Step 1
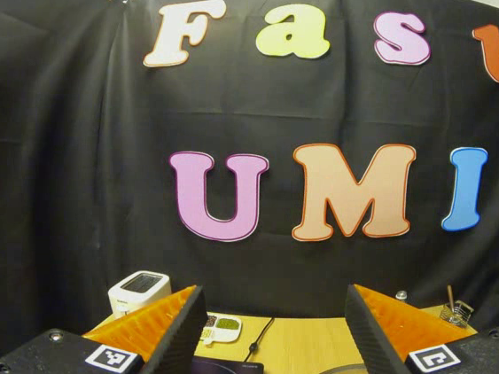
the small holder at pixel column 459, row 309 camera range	23 inches.
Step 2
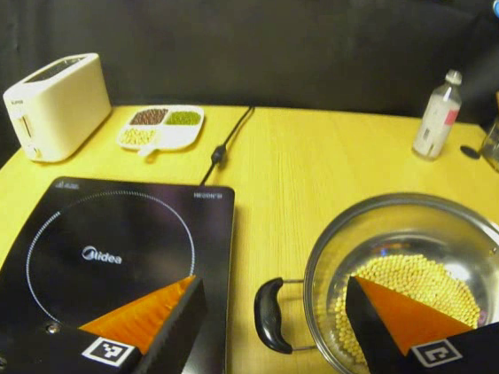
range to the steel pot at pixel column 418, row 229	11 inches.
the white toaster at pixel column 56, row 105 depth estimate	15 inches.
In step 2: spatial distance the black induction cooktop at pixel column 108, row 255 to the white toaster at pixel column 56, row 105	12 inches.
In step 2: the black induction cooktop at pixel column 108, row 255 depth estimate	10 inches.
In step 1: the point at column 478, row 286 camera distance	26 inches.
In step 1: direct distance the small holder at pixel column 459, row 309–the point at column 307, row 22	42 inches.
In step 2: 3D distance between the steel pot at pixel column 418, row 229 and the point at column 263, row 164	10 inches.
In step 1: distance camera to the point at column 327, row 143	28 inches.
